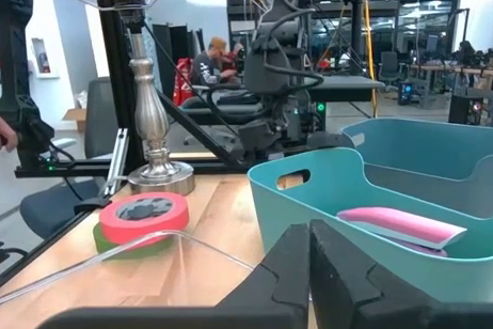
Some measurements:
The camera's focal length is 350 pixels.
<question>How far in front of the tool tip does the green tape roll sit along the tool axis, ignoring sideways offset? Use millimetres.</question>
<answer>approx. 297 mm</answer>
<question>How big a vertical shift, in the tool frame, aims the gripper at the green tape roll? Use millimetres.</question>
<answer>down 201 mm</answer>
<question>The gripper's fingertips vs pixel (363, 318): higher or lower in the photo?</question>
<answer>higher</answer>
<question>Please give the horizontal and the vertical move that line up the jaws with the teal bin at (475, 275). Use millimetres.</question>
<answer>right 116 mm and down 80 mm</answer>
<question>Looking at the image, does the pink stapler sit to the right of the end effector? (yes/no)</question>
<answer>yes</answer>
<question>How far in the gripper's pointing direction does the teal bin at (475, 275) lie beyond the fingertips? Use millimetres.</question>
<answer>approx. 87 mm</answer>
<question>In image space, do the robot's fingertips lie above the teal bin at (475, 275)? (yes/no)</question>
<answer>yes</answer>
